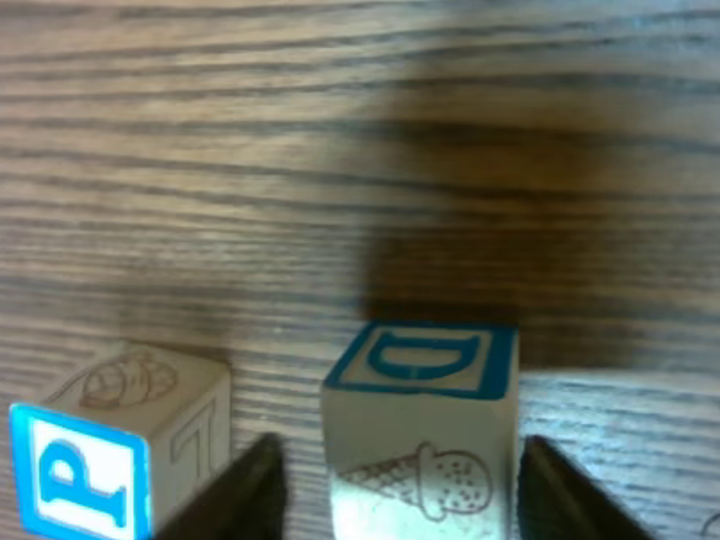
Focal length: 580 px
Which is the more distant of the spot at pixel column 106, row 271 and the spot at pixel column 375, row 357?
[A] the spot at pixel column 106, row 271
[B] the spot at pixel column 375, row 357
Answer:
A
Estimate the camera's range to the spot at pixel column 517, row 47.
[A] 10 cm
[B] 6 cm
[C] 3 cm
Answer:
A
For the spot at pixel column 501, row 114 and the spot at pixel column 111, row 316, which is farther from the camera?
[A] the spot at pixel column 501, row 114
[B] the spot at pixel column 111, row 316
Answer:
B
